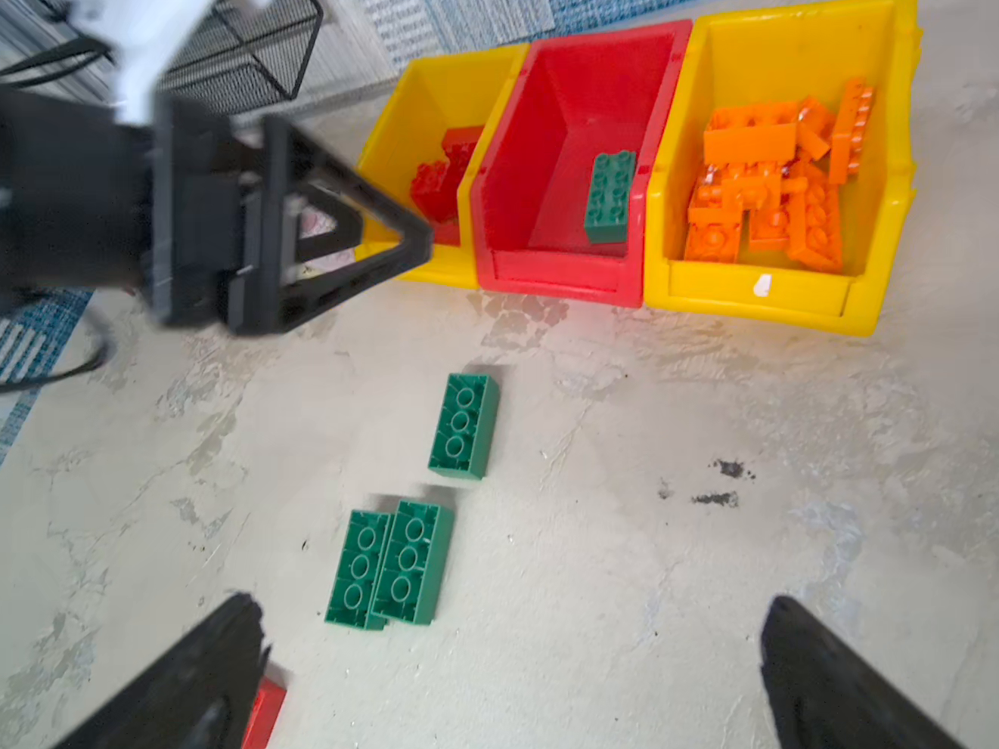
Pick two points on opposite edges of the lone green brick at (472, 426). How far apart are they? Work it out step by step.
True size ≈ 3.9 cm
Opposite edges: (439, 420), (493, 431)
Apparent size = √((493 - 439)² + (431 - 420)²) = 55 px
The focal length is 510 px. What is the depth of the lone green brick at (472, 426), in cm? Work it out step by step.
Distance from the camera = focal length · true size / apparent size = 510 · 3.9 / 55 = 36.2 cm
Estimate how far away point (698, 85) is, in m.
0.323
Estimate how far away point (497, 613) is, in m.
0.300
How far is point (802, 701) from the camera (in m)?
0.082
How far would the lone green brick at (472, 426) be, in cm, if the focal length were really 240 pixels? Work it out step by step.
Distance from the camera = focal length · true size / apparent size = 240 · 3.9 / 55 = 17.0 cm
